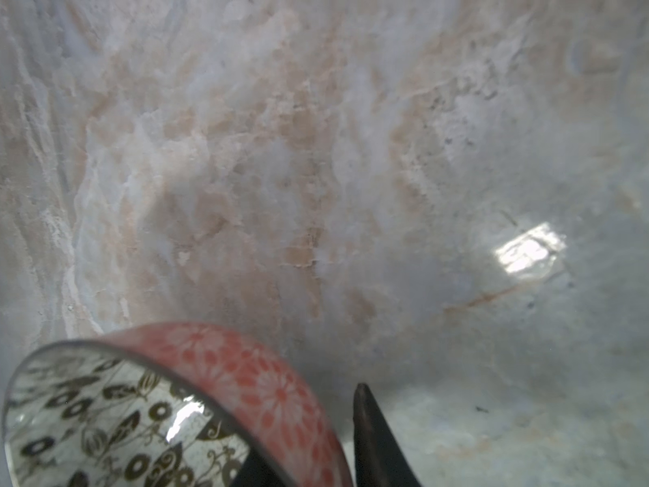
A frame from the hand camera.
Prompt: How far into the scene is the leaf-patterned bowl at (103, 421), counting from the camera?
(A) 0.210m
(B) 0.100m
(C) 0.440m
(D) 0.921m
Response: (B) 0.100m

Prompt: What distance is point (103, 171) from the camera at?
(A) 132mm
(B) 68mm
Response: (A) 132mm

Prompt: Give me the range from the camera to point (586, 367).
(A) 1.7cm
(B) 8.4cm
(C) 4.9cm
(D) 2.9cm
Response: (B) 8.4cm

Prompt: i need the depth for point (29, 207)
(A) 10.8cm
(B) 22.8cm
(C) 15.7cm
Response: (C) 15.7cm

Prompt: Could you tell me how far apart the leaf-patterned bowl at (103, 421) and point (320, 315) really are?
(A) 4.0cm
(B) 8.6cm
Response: (B) 8.6cm

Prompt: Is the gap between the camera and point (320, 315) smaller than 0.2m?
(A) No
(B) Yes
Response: (B) Yes

